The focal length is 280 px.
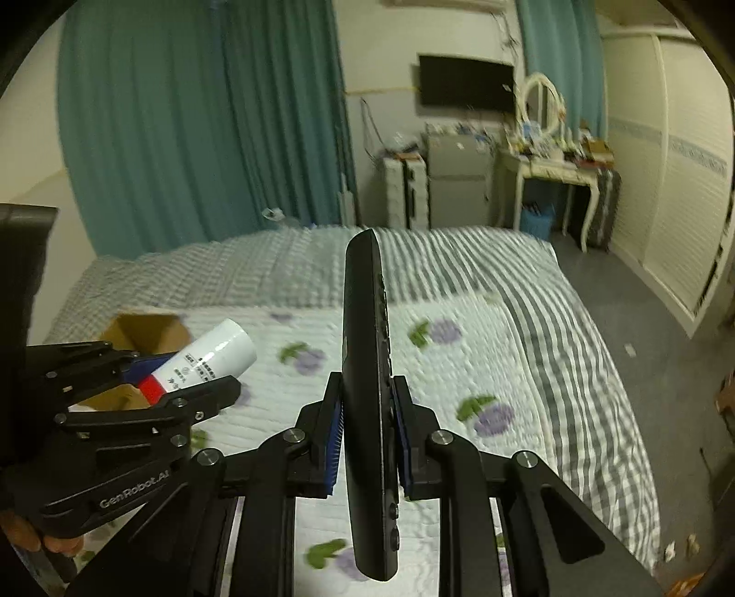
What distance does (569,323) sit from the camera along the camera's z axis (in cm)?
32.2

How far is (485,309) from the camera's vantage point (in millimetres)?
387

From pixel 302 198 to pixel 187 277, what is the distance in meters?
1.868

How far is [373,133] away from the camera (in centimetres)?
184.1

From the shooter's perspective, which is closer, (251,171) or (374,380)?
(374,380)

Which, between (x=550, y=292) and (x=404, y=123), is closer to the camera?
(x=550, y=292)

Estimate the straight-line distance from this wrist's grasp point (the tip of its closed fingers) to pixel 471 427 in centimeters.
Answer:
20.4

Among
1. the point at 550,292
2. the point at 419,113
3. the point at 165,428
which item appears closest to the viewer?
the point at 165,428

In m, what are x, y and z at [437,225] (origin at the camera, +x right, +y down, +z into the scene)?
(0.490, -0.581, 1.885)

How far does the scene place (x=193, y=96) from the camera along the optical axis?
3.927 feet

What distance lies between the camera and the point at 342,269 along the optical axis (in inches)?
20.15

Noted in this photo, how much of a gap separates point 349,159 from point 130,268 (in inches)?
71.03

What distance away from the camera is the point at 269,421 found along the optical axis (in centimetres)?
32.8

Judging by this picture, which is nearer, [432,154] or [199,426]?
[199,426]

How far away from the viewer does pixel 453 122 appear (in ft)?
5.617

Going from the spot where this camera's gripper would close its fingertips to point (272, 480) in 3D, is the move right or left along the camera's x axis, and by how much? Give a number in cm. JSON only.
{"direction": "left", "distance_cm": 2.4}

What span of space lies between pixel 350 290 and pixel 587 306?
5.860ft

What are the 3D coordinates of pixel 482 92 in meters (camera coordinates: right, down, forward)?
(0.839, -1.571, 1.486)

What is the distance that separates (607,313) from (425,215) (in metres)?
1.367

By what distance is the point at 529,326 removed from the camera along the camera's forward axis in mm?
336

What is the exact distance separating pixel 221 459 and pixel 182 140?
1.907m

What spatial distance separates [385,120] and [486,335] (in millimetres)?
2012

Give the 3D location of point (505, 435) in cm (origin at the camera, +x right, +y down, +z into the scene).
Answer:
(14.1, 13.0, 24.5)

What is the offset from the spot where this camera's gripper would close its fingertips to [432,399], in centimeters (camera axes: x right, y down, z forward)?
(7.9, 7.4, 19.6)

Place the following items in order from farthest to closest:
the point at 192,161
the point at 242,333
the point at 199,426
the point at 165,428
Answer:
the point at 192,161 > the point at 199,426 > the point at 242,333 > the point at 165,428

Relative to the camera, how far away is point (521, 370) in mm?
302

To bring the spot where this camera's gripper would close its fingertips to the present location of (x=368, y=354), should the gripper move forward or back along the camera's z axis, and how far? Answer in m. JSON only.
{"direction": "back", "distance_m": 0.024}
